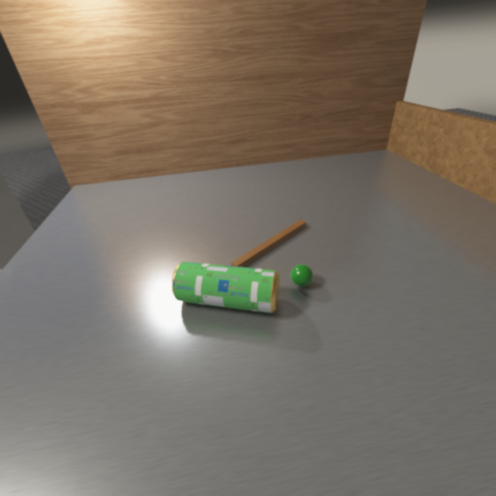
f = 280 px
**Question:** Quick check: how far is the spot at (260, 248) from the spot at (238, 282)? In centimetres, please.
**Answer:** 13.1 centimeters.

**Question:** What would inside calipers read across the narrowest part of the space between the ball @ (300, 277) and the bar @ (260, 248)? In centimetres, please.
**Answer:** 7.3 centimeters.

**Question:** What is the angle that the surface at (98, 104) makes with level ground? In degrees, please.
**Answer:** 90°.

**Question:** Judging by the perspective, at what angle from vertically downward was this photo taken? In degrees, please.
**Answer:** 55°.

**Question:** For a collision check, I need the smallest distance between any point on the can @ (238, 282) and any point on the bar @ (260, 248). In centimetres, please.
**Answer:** 3.7 centimeters.

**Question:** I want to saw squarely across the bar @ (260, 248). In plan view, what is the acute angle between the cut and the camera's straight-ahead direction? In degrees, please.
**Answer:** 44°.

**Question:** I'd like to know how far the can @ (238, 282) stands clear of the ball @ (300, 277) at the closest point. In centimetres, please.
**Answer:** 2.3 centimeters.

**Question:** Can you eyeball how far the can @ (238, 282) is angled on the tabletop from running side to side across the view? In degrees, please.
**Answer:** 13°.

